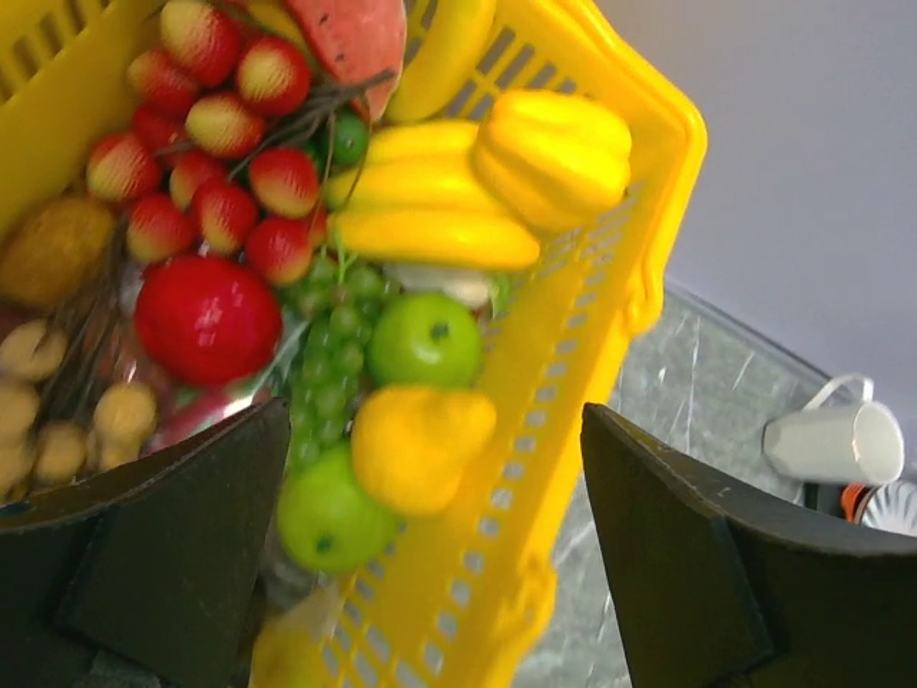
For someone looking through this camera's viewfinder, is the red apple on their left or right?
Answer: Left
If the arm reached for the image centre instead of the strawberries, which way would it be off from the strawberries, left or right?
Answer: Right
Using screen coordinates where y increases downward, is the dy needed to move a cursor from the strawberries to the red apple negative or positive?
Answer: Positive
